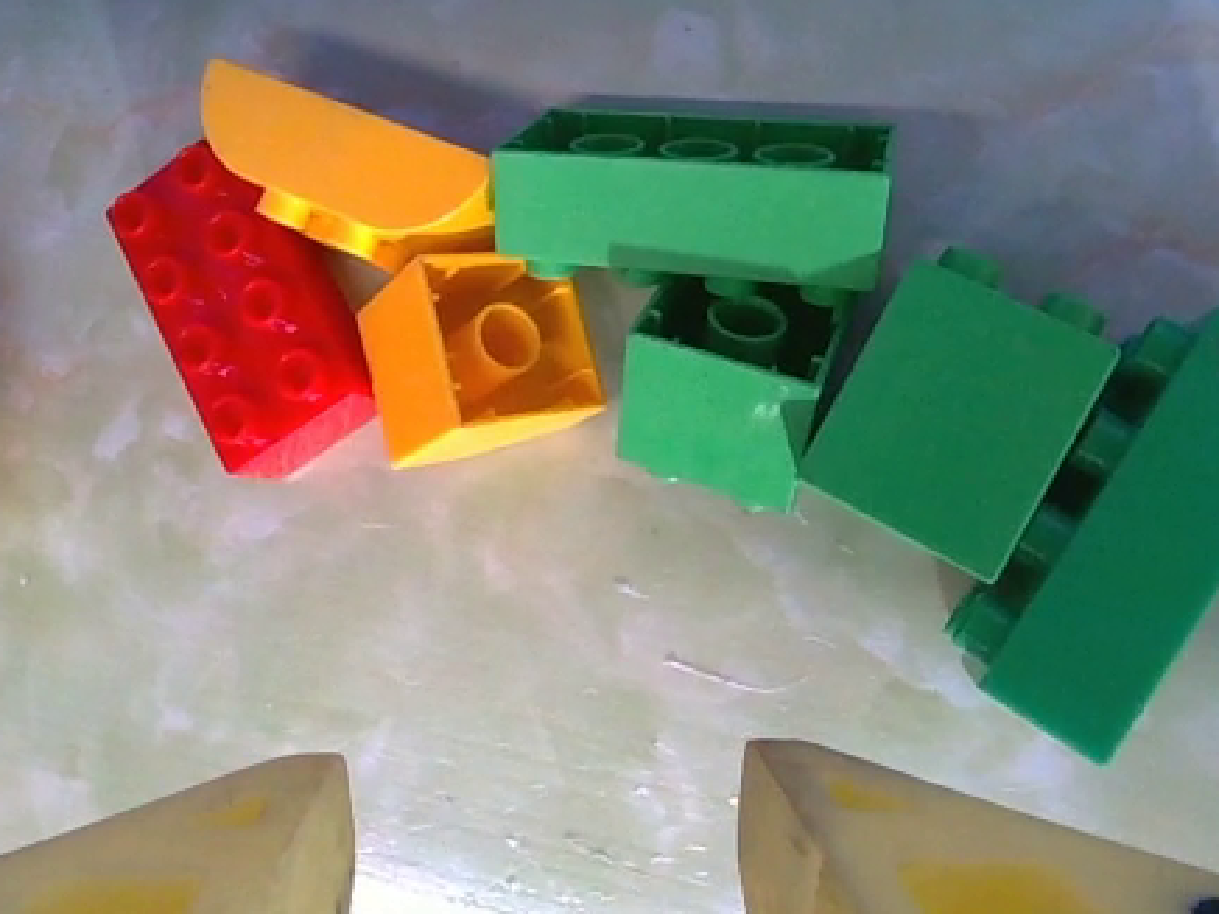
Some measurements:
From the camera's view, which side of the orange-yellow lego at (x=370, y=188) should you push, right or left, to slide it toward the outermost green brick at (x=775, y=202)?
left
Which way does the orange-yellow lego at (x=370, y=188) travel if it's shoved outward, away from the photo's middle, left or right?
left
